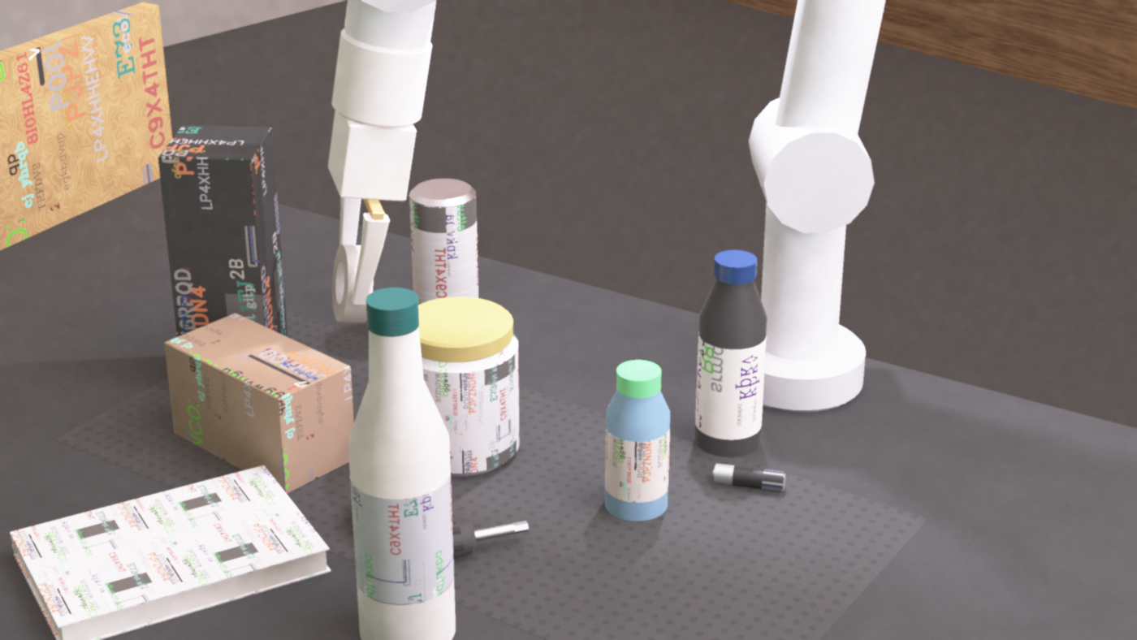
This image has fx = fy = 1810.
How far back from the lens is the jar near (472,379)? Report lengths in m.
1.26 meters
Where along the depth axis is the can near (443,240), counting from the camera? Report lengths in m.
1.43 meters
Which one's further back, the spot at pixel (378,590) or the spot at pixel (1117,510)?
the spot at pixel (1117,510)
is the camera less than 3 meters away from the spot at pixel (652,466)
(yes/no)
yes
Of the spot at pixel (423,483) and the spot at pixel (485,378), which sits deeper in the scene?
the spot at pixel (485,378)
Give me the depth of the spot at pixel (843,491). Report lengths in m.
1.29 meters
